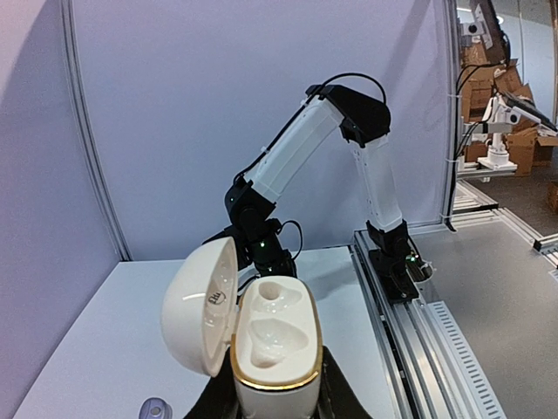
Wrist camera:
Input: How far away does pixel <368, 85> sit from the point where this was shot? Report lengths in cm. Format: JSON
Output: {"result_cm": 67.3}
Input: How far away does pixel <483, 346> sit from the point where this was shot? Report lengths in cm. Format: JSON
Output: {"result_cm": 40.6}
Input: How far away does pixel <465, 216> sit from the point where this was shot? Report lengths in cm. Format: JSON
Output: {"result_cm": 83.6}
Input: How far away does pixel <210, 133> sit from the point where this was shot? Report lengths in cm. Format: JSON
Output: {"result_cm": 73.4}
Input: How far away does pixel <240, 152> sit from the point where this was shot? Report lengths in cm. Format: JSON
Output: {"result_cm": 75.4}
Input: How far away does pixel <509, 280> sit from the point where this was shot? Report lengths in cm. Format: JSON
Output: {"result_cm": 53.6}
